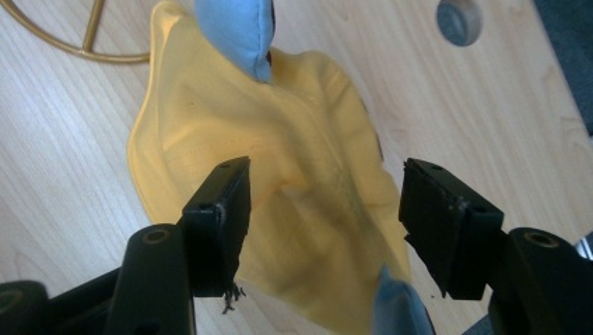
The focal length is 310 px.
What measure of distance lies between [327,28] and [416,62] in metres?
0.084

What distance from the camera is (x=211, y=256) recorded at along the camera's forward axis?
0.071 m

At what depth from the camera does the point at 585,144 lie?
30.9cm

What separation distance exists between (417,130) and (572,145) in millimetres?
178

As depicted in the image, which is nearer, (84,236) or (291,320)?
(84,236)

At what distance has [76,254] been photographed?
20.4 centimetres

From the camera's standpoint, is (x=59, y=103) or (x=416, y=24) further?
(x=416, y=24)

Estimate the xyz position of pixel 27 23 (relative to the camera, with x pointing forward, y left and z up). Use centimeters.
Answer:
(19.5, 17.3, 9.3)

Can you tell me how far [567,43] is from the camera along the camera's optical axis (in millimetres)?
1106

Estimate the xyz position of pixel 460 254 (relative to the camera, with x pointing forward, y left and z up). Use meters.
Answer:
(0.072, -0.039, -0.021)

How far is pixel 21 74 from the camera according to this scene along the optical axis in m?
0.196

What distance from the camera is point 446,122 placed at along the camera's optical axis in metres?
0.272

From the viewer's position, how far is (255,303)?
23.2 cm

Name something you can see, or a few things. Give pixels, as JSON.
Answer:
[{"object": "hat", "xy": [280, 182]}]

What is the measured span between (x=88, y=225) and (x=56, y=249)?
0.024 meters

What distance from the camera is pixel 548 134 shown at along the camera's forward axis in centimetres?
29.8

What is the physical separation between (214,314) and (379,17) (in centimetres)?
27.4

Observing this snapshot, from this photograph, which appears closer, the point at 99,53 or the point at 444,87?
the point at 99,53
